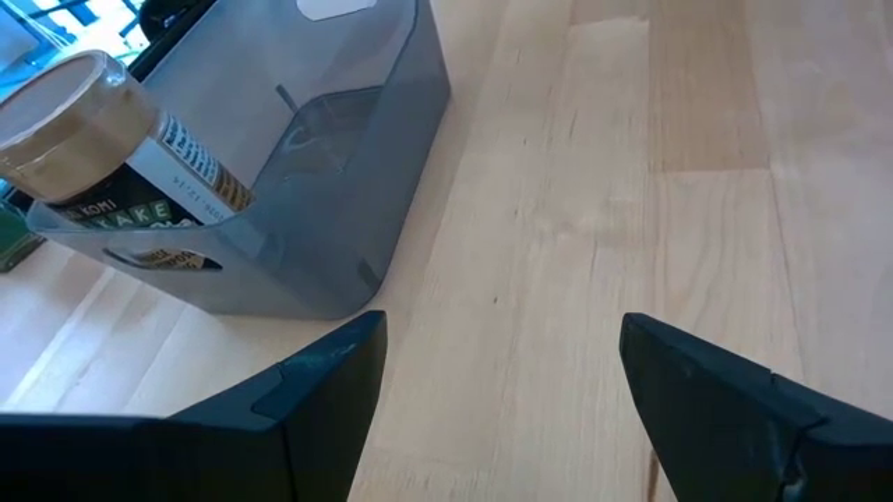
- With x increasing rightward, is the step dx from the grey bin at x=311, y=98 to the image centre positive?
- yes
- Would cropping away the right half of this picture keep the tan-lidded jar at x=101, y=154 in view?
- yes
